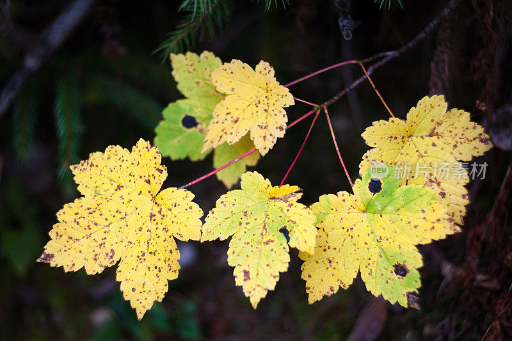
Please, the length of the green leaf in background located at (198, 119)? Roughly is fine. 11 centimetres.
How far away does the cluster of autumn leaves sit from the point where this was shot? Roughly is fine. 23 centimetres.
